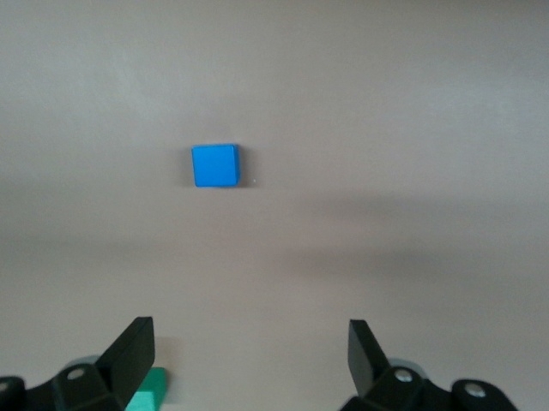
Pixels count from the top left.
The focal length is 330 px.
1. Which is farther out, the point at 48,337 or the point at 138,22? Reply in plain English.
That would be the point at 48,337.
